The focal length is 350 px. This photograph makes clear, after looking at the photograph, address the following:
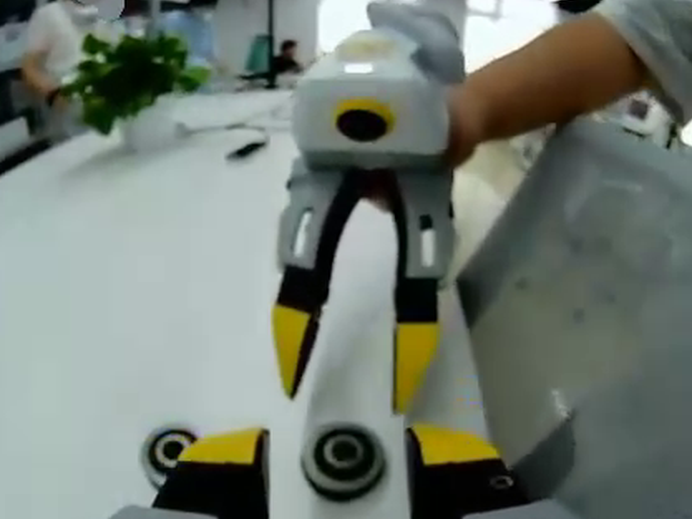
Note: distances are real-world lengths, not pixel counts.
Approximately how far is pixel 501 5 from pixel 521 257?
5191mm

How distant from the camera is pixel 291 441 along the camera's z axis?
17.9 cm

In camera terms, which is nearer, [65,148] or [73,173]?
[73,173]

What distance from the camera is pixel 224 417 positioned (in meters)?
0.188

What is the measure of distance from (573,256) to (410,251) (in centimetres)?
14.7

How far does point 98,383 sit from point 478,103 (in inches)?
13.42

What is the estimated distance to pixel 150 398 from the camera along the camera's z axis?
18.9 cm

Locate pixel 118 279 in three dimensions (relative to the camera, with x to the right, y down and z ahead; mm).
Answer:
(-222, 19, 292)

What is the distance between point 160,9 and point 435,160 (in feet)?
12.653

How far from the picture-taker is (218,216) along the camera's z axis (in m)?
0.410

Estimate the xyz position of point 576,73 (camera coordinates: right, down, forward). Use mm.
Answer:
(187, -149, 208)

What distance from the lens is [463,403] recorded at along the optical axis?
20.6 centimetres

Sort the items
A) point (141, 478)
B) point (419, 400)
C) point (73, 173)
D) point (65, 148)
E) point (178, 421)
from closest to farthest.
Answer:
point (141, 478) < point (178, 421) < point (419, 400) < point (73, 173) < point (65, 148)

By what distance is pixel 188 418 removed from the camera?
183 millimetres

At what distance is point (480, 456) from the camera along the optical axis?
0.081 m

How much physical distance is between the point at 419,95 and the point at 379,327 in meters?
0.178

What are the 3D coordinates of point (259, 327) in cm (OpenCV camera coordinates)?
(-6.5, 5.1, 25.7)

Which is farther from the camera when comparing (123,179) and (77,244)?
(123,179)

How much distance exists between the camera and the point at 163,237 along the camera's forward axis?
0.363 metres

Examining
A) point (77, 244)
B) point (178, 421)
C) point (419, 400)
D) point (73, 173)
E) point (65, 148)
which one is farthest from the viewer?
point (65, 148)

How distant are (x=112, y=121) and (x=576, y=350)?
0.857 meters

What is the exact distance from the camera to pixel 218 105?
1.261 metres

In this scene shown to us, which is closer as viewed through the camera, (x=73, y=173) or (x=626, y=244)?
(x=626, y=244)
